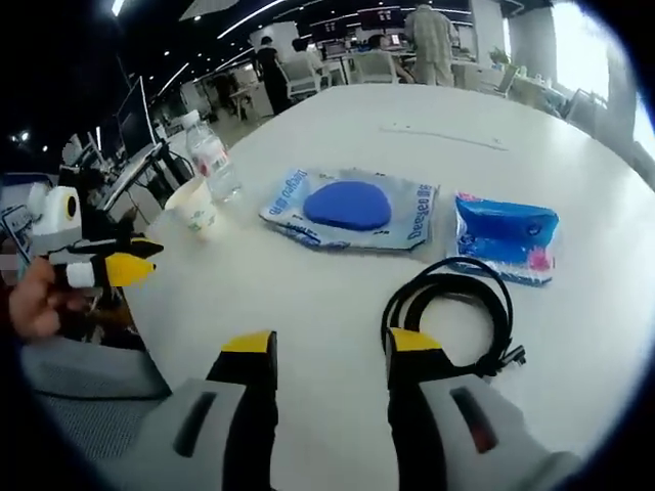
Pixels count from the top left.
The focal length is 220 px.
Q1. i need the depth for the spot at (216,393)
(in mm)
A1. 51

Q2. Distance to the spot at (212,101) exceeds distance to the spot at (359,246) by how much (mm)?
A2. 3692

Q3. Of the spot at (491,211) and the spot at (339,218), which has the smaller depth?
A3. spot at (491,211)

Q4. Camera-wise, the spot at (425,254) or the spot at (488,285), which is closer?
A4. spot at (488,285)

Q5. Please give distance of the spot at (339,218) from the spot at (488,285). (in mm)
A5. 171

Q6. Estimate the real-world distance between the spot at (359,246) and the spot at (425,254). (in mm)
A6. 67

